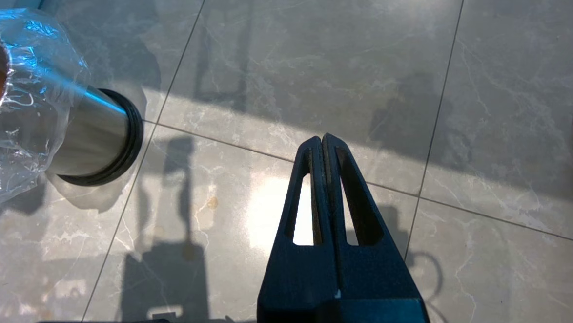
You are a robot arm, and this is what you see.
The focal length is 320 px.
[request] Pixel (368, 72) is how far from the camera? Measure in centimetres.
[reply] About 67.0 centimetres
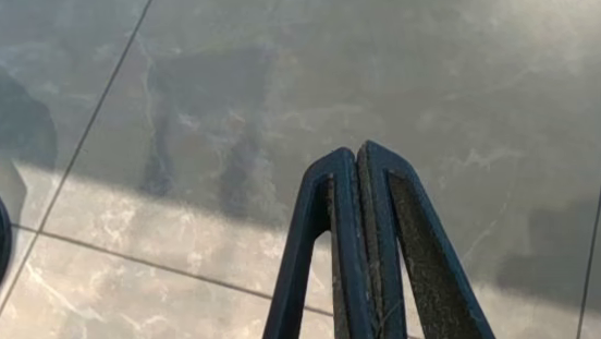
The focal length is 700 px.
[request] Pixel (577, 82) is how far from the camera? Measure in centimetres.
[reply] About 79.2 centimetres
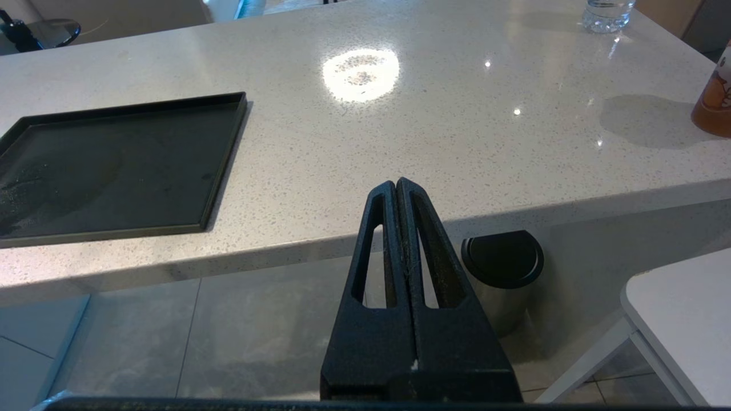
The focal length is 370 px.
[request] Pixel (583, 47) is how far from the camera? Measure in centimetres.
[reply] About 53.3 centimetres
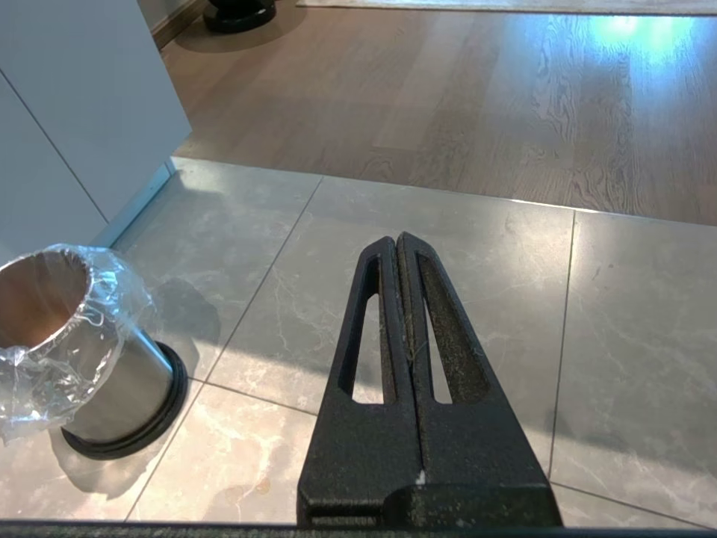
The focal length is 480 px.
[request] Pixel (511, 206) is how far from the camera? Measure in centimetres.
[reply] About 103.1 centimetres
